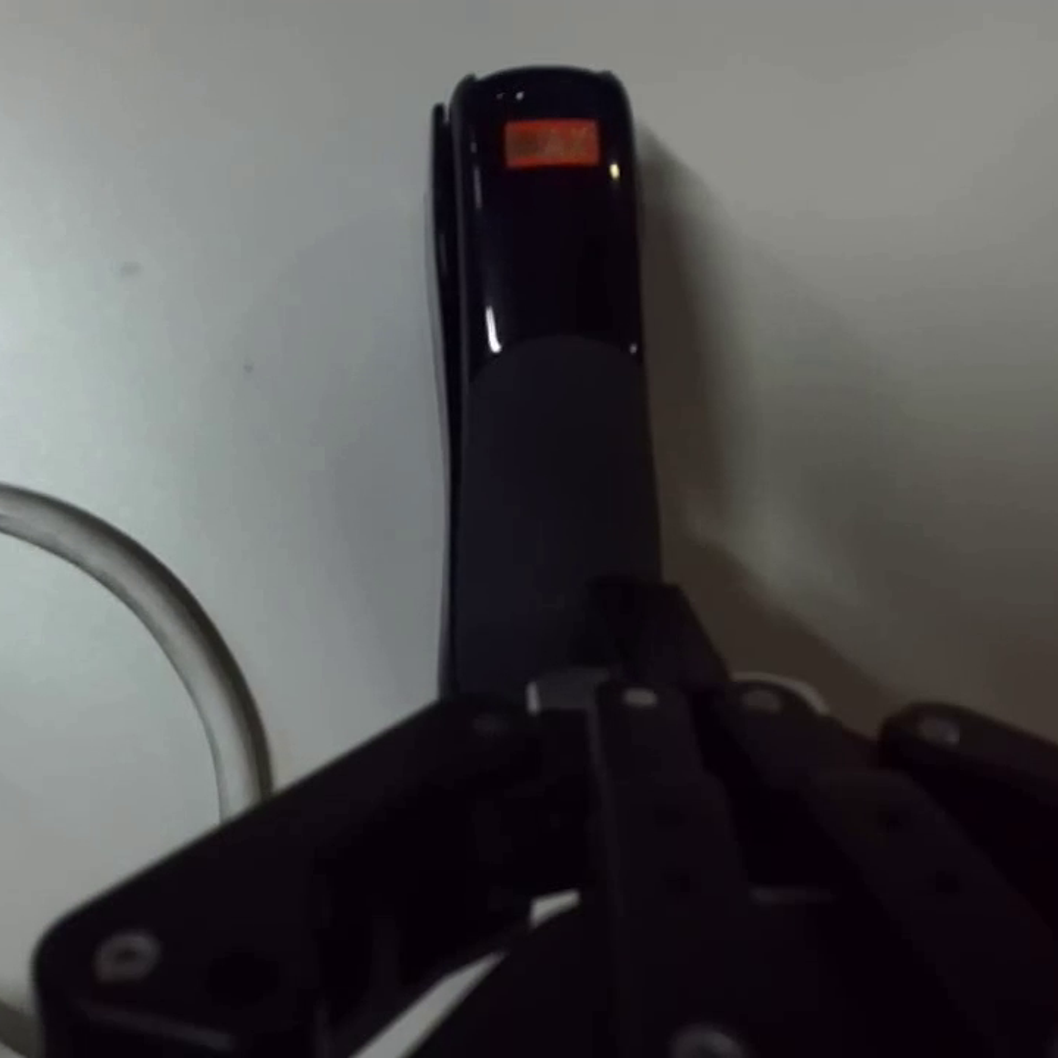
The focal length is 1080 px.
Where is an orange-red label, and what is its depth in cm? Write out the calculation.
Pixel: (556, 141)
Opposite edges: (504, 144), (598, 144)
Size in the image = 598 - 504 = 94 px
True size: about 1.6 cm
Depth = focal length * true size / size in the image = 1080 * 1.6 / 94 = 18.4 cm
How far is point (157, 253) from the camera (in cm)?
21.4
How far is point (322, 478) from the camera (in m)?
0.219
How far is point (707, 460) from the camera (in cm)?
22.2
